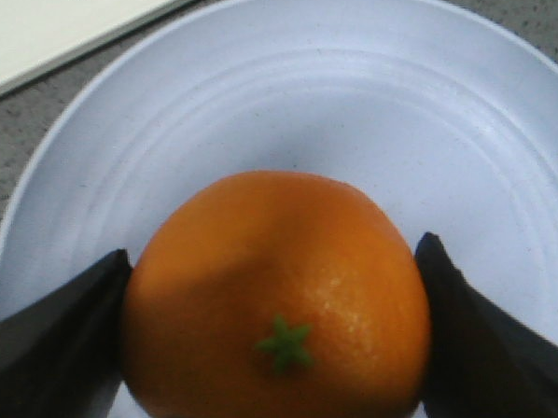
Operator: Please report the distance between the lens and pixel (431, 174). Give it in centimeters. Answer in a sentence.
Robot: The z-distance from the camera to pixel (431, 174) is 18.8 centimeters.
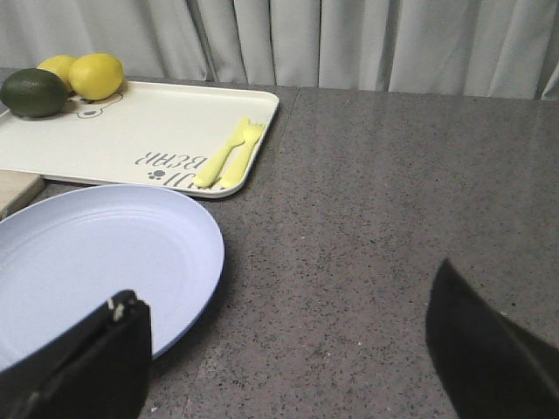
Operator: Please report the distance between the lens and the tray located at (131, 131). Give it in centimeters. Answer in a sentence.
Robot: The z-distance from the camera to the tray located at (131, 131) is 59.0 centimeters.
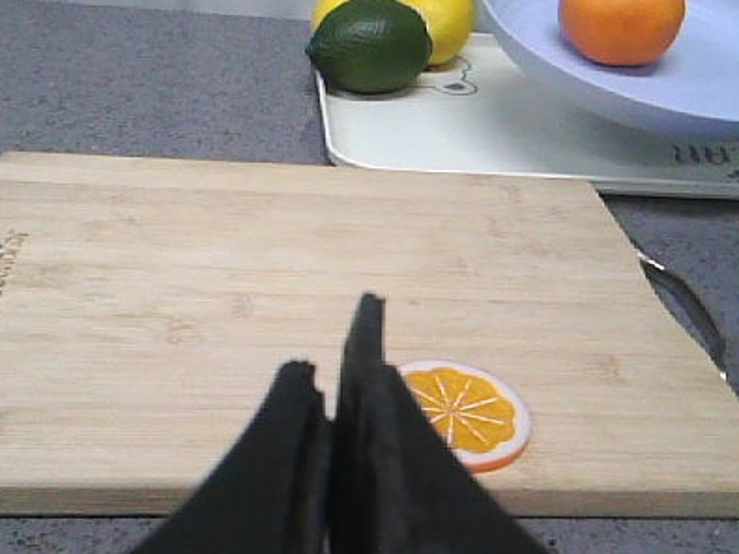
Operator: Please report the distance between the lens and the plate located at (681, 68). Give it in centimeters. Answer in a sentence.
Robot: The z-distance from the camera to the plate located at (681, 68) is 59.6 centimeters.
